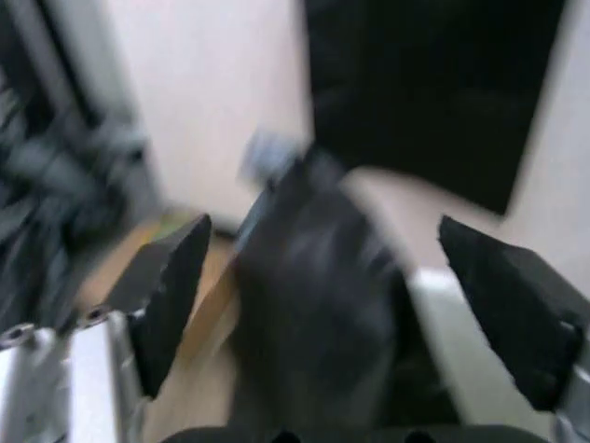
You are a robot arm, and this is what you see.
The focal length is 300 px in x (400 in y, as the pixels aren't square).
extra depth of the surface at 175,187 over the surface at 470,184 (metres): 0.351
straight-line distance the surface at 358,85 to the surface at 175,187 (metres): 0.530
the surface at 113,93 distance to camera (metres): 0.984
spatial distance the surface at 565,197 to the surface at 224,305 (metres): 0.594
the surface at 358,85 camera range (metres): 0.425
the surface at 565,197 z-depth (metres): 0.411
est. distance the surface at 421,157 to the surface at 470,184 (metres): 0.070
